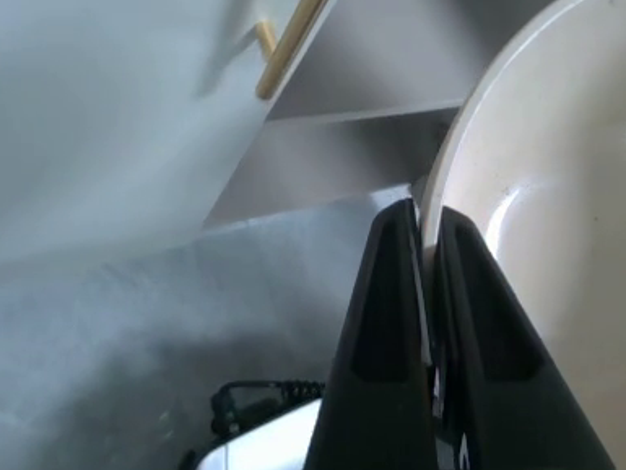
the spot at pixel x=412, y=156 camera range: 88.6 cm.
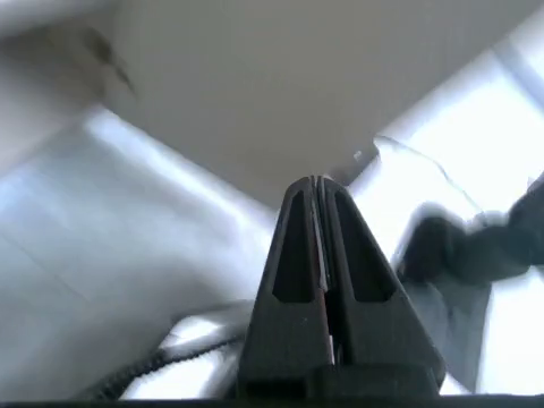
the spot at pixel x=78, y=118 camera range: 67.3 cm.
